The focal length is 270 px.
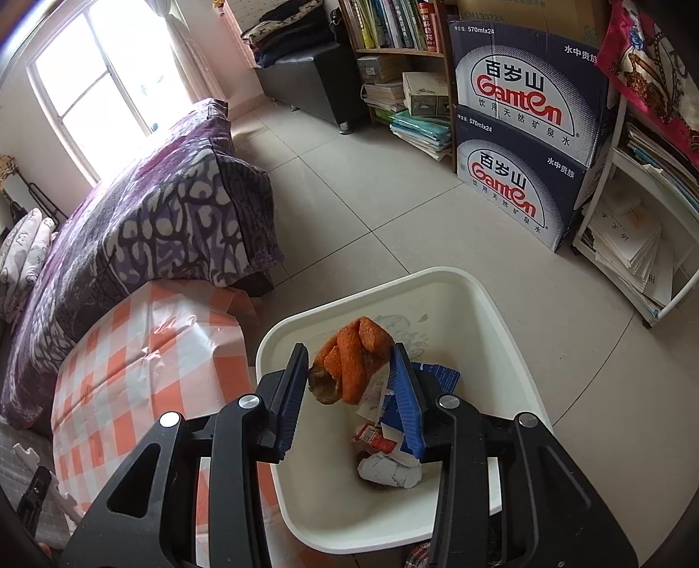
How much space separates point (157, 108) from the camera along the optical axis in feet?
4.812

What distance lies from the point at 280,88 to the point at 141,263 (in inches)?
58.57

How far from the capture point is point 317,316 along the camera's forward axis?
0.832 ft

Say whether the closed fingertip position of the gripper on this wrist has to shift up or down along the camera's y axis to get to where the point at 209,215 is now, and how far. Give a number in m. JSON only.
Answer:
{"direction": "up", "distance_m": 0.150}

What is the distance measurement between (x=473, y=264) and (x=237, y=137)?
162.0cm

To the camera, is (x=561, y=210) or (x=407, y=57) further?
(x=407, y=57)

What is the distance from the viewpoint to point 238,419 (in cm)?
6.6

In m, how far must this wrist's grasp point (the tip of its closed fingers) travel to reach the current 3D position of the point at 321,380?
0.021

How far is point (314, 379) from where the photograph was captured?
0.379ft

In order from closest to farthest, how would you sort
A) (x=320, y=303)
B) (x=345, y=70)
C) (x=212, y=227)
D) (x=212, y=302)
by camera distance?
(x=212, y=227) < (x=212, y=302) < (x=320, y=303) < (x=345, y=70)

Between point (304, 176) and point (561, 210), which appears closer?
point (561, 210)

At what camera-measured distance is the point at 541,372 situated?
380mm

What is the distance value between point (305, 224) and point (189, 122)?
1.945 feet

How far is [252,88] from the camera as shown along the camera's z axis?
5.599 ft

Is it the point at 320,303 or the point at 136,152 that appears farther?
the point at 136,152

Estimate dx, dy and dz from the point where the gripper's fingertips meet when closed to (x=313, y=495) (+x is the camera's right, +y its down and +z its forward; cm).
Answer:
(-3.5, 16.2, 6.7)

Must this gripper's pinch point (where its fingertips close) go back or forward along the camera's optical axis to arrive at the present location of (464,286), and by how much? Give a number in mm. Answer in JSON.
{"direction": "forward", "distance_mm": 110}

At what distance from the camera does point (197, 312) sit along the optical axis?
1.060 feet

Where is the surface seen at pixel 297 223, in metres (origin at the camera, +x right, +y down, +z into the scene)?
(-0.149, -0.177, 0.752)

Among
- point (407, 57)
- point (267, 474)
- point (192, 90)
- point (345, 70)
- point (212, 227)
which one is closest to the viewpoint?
point (267, 474)

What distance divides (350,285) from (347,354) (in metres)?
0.477

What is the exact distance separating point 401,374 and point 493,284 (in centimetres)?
49.5

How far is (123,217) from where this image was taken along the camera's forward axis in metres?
0.360

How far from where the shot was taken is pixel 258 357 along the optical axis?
0.239 meters

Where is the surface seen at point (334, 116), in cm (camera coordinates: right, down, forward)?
(-6.1, -67.0, 92.1)

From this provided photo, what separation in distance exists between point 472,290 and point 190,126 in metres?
0.894

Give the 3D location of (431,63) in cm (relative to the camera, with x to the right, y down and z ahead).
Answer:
(28.0, -75.8, 65.2)
